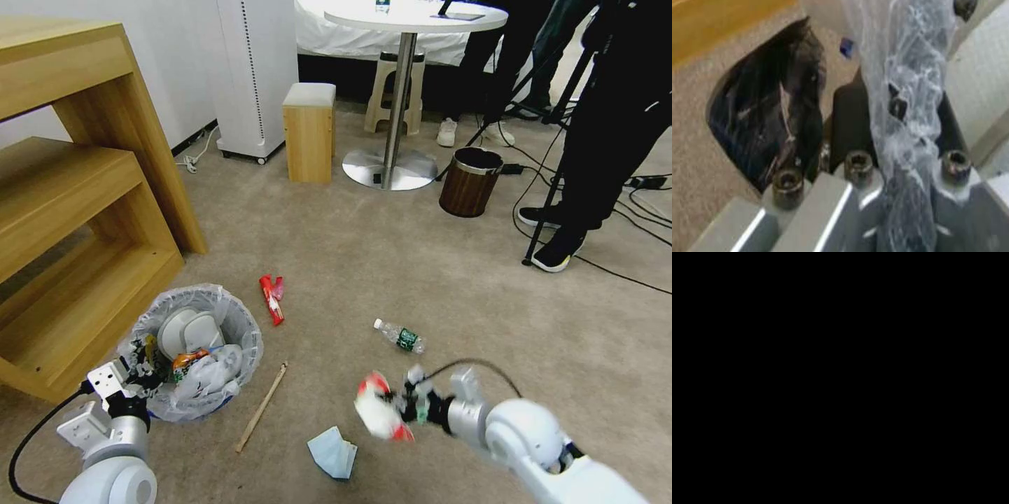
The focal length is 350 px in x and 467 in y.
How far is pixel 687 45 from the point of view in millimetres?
506

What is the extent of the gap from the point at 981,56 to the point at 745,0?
0.466 metres

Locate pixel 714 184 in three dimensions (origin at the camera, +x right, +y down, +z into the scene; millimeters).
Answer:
(-153, 53, 441)

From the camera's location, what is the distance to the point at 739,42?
22.04 inches

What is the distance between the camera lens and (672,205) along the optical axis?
421mm

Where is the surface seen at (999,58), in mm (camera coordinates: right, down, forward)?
(67, -21, 143)

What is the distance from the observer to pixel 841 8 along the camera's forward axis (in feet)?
0.348

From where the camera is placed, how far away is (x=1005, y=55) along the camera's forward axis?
0.470ft

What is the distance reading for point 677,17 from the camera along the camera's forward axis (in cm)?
47.1

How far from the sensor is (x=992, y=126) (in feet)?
0.482

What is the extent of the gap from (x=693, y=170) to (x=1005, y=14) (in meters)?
0.402

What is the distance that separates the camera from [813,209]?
8.7 centimetres

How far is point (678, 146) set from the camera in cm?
45.7

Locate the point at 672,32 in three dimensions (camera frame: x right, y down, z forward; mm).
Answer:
(-228, -96, 477)
